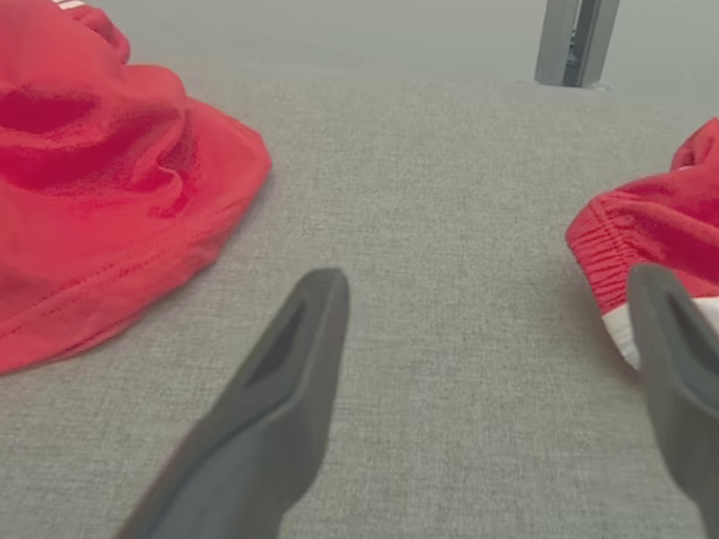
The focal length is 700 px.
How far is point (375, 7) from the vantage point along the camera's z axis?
2.257 ft

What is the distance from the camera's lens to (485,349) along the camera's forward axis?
23.7 centimetres

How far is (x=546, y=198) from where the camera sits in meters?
0.306

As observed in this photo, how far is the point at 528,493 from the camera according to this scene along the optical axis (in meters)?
0.198

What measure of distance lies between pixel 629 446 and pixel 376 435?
0.253 ft

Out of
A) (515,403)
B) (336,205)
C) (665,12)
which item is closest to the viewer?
(515,403)

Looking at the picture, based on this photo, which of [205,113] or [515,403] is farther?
[205,113]

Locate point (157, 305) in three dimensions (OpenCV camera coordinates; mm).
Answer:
(-66, 12, 256)

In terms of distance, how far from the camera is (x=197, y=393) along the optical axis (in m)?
0.228

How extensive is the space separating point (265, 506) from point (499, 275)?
0.197 meters

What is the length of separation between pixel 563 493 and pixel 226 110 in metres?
0.252

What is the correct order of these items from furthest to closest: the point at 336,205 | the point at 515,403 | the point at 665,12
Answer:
the point at 665,12 → the point at 336,205 → the point at 515,403

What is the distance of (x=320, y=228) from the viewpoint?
0.288m

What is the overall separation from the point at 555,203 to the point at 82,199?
18.9 cm

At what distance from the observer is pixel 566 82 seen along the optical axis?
0.708 metres

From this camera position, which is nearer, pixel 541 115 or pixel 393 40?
pixel 541 115

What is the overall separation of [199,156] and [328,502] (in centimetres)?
16.3

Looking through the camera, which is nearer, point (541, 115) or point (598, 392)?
point (598, 392)

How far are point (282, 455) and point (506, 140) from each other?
0.295 meters

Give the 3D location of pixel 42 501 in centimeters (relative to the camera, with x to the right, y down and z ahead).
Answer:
(-8.1, 6.0, 20.4)

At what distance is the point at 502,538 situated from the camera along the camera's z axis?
19.0cm

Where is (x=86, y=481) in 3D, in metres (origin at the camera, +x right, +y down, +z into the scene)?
(-0.072, 0.057, 0.208)

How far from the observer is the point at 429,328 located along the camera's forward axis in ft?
0.802
